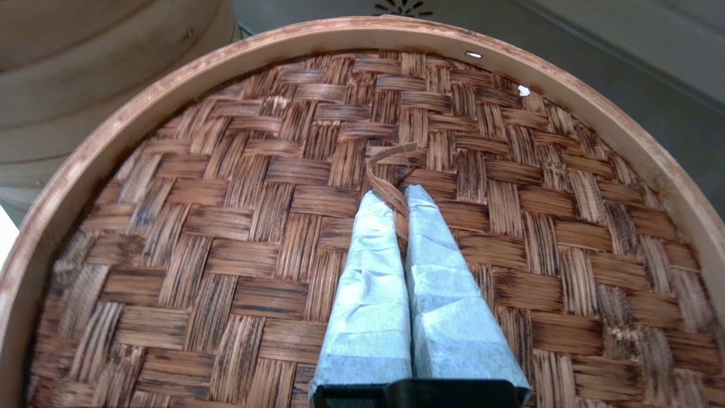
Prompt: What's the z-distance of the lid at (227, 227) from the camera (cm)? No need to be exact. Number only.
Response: 15

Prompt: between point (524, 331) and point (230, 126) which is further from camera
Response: point (230, 126)

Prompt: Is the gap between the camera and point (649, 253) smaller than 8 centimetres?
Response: No

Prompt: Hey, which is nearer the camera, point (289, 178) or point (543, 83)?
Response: point (289, 178)

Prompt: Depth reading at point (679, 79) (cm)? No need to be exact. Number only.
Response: 42

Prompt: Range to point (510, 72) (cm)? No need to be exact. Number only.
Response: 19

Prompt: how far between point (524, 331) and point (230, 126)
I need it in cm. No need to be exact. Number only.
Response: 15

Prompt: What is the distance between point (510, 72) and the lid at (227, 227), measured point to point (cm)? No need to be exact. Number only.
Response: 16

